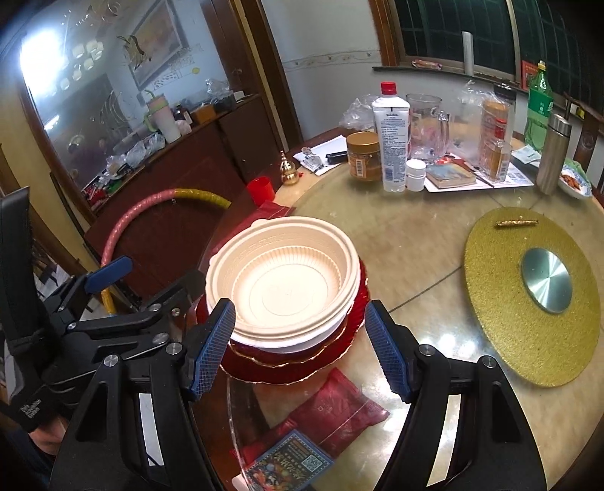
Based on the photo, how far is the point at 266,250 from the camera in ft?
0.848

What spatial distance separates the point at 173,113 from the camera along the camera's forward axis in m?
0.935

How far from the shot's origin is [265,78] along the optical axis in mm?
1306

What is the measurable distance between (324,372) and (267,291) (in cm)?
12.2

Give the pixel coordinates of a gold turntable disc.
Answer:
(529, 302)

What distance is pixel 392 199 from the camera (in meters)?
0.420

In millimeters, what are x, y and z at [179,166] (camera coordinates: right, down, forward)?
(-582, -391, 980)

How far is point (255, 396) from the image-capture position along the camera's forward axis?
0.244m

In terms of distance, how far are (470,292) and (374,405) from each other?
0.186 metres

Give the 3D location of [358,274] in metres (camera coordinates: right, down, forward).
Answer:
(0.053, 0.024, 0.200)

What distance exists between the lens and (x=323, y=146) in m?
0.616

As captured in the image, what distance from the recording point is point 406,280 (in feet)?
0.994

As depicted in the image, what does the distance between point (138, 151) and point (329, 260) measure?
107.4 centimetres

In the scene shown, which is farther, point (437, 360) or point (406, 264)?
point (406, 264)

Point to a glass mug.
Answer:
(427, 125)

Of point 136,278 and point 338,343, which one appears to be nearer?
point 338,343

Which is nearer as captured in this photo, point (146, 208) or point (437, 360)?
point (437, 360)

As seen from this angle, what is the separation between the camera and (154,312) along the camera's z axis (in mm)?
99

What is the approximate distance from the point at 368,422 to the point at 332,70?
1856 mm
